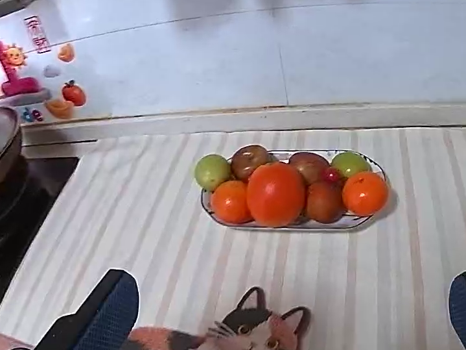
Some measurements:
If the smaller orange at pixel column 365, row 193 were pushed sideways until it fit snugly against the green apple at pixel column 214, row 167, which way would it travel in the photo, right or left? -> Left.
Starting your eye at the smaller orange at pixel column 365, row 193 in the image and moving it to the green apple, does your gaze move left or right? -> Left.
